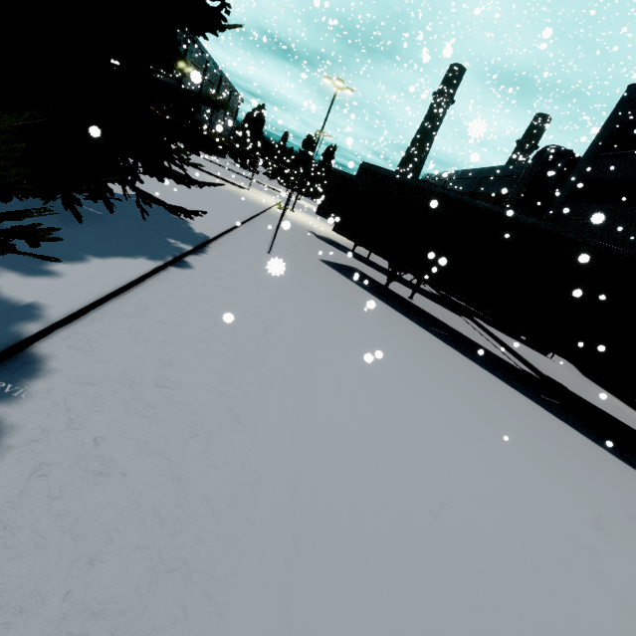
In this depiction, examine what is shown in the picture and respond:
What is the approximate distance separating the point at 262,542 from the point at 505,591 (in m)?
2.38

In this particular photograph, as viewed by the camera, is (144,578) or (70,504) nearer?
(144,578)

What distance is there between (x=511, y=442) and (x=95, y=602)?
621 centimetres

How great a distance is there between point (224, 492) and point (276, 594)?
81 cm

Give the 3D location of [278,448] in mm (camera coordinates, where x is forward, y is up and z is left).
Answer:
(3392, -1390, 422)

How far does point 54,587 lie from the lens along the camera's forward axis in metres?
1.73

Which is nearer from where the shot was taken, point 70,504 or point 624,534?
point 70,504

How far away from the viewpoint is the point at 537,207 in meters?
23.3

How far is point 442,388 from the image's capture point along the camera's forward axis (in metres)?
6.67

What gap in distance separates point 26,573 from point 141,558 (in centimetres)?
57

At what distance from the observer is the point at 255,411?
12.1 ft

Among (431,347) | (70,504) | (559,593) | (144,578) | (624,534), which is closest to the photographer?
(144,578)

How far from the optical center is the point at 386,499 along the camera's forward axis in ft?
11.1

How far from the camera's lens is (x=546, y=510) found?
14.3 ft

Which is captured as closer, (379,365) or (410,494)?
(410,494)

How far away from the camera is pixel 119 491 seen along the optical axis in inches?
90.2

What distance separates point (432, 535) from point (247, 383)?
2.59 metres

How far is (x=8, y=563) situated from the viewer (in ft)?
5.69

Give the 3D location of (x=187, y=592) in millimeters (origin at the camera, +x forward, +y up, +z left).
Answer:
(1980, -1711, 810)

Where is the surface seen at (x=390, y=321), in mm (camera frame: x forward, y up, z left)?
(9626, -121, -2204)

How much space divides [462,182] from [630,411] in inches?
1212

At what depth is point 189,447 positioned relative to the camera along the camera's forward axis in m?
2.85

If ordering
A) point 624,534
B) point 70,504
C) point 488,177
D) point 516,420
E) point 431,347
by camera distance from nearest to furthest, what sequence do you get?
point 70,504
point 624,534
point 516,420
point 431,347
point 488,177
